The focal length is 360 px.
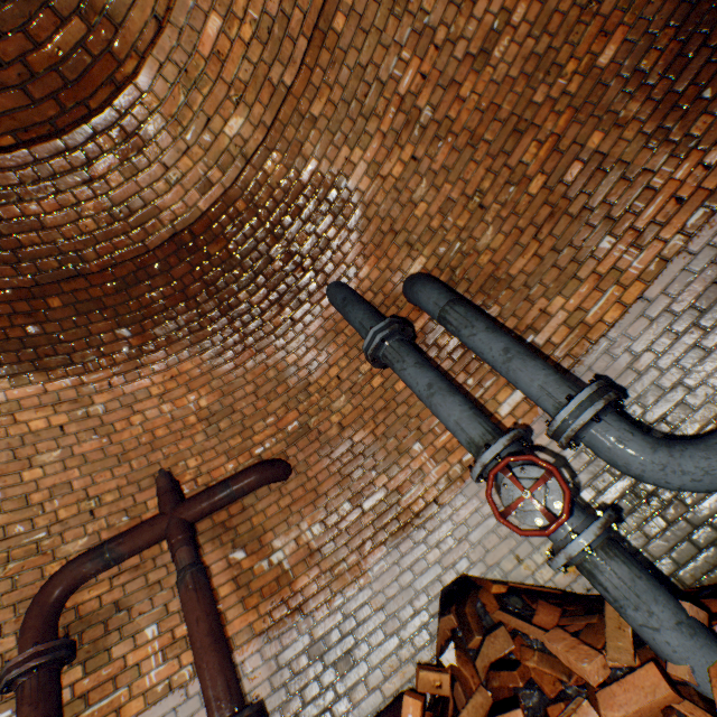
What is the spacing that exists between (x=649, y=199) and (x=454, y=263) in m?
1.46

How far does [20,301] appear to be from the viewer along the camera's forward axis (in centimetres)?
270

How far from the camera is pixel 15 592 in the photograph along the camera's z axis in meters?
2.61

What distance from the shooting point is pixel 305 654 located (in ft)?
8.87

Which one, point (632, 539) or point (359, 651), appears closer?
point (632, 539)

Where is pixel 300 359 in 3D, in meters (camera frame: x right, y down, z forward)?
(-0.59, 0.01, 3.67)

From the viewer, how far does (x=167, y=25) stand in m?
2.17

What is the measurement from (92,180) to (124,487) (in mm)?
2451

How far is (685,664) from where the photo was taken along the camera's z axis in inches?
62.9

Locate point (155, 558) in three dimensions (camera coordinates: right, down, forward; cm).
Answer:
(-170, 168, 300)

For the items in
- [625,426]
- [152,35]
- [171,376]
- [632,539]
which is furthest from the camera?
[171,376]

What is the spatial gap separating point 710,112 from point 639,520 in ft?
9.11

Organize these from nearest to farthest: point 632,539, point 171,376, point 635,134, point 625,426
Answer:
point 625,426, point 632,539, point 635,134, point 171,376

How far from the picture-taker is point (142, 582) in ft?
9.48

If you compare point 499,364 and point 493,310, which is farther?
point 493,310

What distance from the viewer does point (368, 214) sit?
3.39m

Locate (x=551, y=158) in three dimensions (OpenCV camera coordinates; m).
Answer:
(1.59, -1.64, 2.95)

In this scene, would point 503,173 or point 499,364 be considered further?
point 503,173

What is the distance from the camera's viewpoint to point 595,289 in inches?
111

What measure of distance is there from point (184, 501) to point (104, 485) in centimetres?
70

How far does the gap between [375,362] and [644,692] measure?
2.36m

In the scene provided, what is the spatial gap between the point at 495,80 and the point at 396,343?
7.52 ft

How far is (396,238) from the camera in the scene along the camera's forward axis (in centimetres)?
344
